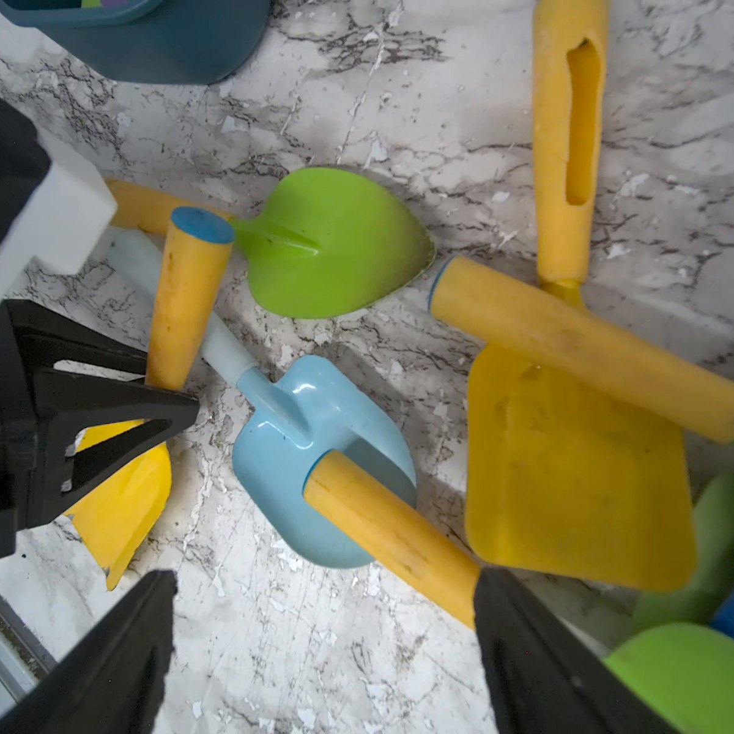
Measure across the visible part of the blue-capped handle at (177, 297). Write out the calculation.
Actual size ≈ 2.3 cm
Opposite edges: (156, 294), (214, 303)
Size in pixels = √((214 - 156)² + (303 - 294)²) = 59 px
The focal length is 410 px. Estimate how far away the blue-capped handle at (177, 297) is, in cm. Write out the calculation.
Distance = focal length · actual size / size in pixels = 410 · 2.3 / 59 = 16.0 cm
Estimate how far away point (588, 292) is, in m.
0.165
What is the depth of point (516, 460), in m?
0.160
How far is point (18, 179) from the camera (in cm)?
9.7
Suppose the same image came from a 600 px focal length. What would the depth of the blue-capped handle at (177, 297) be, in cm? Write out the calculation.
Distance = focal length · actual size / size in pixels = 600 · 2.3 / 59 = 23.4 cm
